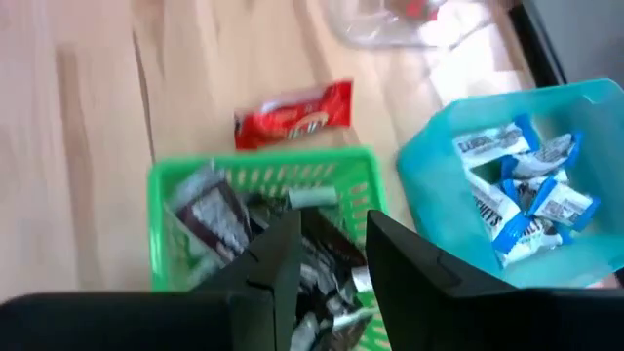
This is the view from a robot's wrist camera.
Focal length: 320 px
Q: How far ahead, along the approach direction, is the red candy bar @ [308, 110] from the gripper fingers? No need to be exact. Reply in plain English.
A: Along the gripper's pointing direction, the red candy bar @ [308, 110] lies ahead of the fingertips by 5 in.
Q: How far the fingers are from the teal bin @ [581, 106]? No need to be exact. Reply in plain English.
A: Measured from the fingertips, the teal bin @ [581, 106] is 11 in away.
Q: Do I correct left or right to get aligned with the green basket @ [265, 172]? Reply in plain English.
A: Relative to my fingers, the green basket @ [265, 172] is on my left.
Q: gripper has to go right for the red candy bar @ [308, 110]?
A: no
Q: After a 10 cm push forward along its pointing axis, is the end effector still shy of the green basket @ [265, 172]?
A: no
